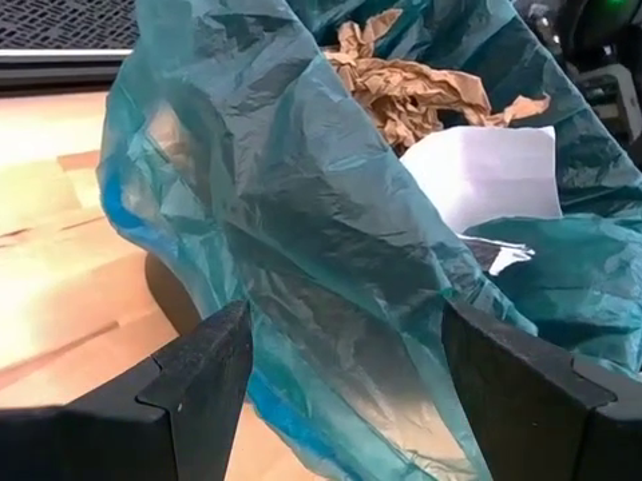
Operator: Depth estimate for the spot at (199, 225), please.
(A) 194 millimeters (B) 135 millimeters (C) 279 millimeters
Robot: B
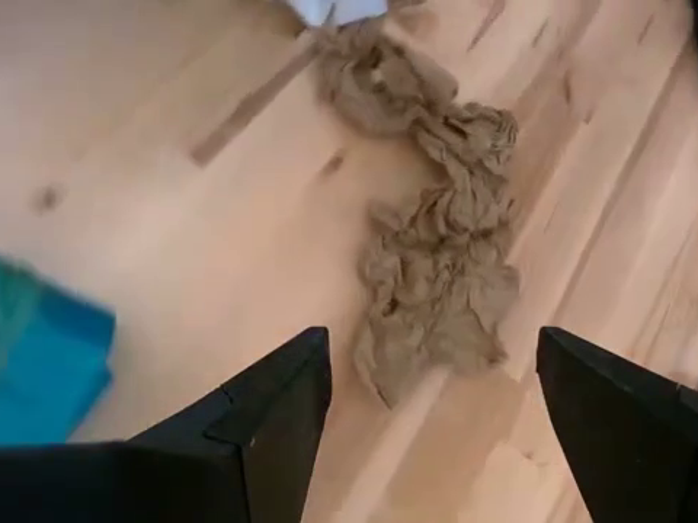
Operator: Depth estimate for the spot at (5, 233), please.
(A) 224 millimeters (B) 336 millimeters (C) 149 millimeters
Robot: A
